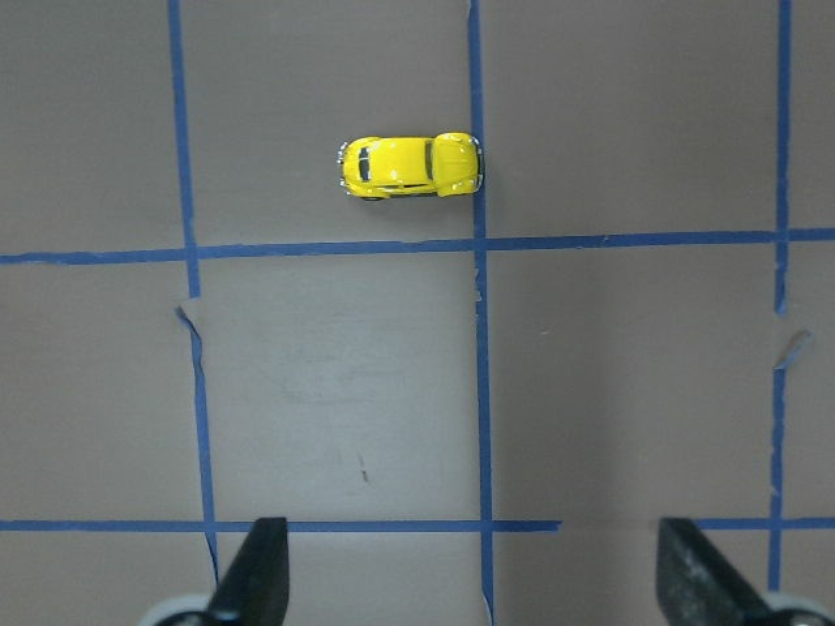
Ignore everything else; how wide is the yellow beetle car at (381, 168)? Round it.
4 cm
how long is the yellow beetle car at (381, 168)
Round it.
11 cm
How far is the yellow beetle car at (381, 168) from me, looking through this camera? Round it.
46 cm
